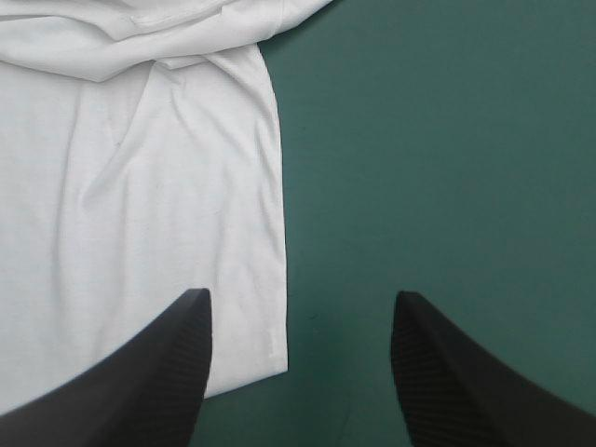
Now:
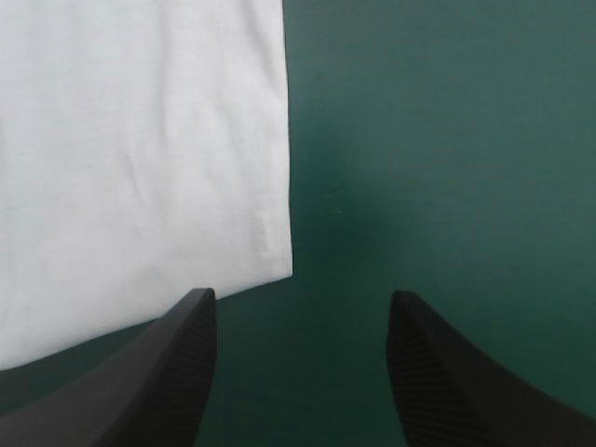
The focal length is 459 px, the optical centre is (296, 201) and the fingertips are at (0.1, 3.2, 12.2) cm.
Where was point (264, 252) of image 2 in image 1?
[271, 354]
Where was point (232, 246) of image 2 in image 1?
[252, 350]
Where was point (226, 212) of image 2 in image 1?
[250, 329]
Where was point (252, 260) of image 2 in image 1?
[264, 359]
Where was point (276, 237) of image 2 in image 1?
[278, 344]
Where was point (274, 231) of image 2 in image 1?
[277, 341]
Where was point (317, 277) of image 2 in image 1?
[302, 373]
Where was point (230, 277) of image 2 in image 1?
[250, 370]
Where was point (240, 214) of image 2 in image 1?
[258, 331]
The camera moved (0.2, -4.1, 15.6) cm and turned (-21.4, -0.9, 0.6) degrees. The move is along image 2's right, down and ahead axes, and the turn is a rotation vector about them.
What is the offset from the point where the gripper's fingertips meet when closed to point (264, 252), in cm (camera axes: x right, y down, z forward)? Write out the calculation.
In image 1: (271, 354)
Lens distortion: small
Without the rotation = (271, 354) rotated by (21.4, 0.9, -0.6) degrees = (280, 177)
Parallax in y = 177 - 252 = -75 px
Pixels from centre = 177 - 201 = -24 px
Depth = (focal length * move down - pixels from centre * move ahead) / parallax = (459 * (-4.1) - (-24) * 15.6) / (-75) = (-1881.9 - (-374.4)) / (-75) = -1507.5 / (-75) = 20.1 cm
Right of the camera = (x - centre x) * depth / focal length = (264 - 296) * 20.1 / 459 = -1.4 cm
Down from the camera = (y - centre y) * depth / focal length = (252 - 201) * 20.1 / 459 = 2.2 cm
From the fingertips = (right, down, depth) - fingertips = (-1.4, 2.2, 20.1) - (0.1, 3.2, 12.2) = (-1.5, -1.0, 7.9) cm
Between the fingers? no
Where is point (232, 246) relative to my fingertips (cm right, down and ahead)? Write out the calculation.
In image 1: (252, 350)
Lens distortion: small
Without the rotation = (252, 350) rotated by (21.4, 0.9, -0.6) degrees = (262, 174)
Parallax in y = 174 - 246 = -72 px
Pixels from centre = 174 - 201 = -27 px
Depth = (focal length * move down - pixels from centre * move ahead) / parallax = (459 * (-4.1) - (-27) * 15.6) / (-72) = (-1881.9 - (-421.2)) / (-72) = -1460.7 / (-72) = 20.3 cm
Right of the camera = (x - centre x) * depth / focal length = (232 - 296) * 20.3 / 459 = -2.8 cm
Down from the camera = (y - centre y) * depth / focal length = (246 - 201) * 20.3 / 459 = 2.0 cm
From the fingertips = (right, down, depth) - fingertips = (-2.8, 2.0, 20.3) - (0.1, 3.2, 12.2) = (-2.9, -1.2, 8.1) cm
Between the fingers? no
